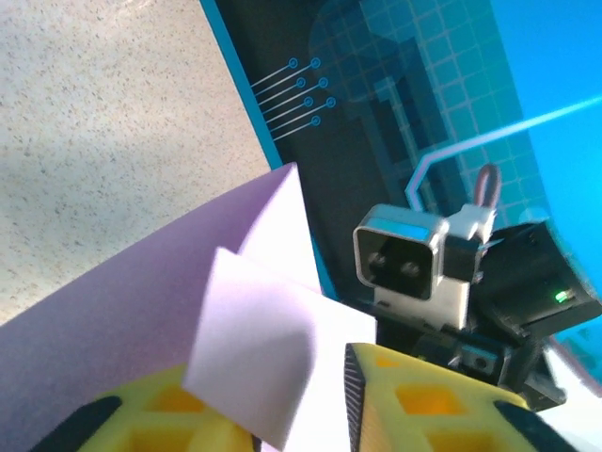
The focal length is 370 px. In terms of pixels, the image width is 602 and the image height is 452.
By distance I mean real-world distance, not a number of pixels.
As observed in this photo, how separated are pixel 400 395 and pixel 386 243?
12.0cm

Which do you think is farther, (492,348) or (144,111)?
(144,111)

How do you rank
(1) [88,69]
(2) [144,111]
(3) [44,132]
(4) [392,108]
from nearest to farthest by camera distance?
(3) [44,132] → (1) [88,69] → (2) [144,111] → (4) [392,108]

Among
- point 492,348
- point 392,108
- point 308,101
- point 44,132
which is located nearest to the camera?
point 492,348

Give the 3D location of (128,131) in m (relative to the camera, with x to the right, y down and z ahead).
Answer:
(-0.195, -0.106, 0.411)

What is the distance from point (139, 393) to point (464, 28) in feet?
2.171

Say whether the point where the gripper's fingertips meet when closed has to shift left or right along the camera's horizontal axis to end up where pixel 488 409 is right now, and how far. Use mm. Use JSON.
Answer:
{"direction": "right", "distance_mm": 30}

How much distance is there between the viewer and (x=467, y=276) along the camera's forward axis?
0.584 feet

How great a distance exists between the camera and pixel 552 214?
0.580 m

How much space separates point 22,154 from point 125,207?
0.326 ft

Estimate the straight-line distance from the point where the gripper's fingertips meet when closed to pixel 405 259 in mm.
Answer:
105

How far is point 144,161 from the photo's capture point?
16.49 inches

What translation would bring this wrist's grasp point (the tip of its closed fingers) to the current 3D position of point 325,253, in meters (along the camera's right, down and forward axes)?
(0.051, 0.025, 0.675)

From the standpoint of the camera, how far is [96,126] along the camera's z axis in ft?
1.233

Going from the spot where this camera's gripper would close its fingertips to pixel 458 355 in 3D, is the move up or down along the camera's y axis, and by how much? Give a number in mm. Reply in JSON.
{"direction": "down", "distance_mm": 33}

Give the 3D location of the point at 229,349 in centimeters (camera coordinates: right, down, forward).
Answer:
(-1.3, 2.3, 6.9)

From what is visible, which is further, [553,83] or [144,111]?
[553,83]

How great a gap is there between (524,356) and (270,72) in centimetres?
62.6

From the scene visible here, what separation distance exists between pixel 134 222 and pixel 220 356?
35.7 cm

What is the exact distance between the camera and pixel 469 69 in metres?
0.573

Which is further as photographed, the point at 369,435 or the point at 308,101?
the point at 308,101

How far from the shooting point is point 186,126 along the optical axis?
500 mm

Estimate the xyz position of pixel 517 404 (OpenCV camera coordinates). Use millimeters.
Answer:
(37, 30, 61)

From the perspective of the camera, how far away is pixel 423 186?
0.653 m

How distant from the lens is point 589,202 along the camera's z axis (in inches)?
21.78

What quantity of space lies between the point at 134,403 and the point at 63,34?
0.440 m

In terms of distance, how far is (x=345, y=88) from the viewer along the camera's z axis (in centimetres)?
65.5
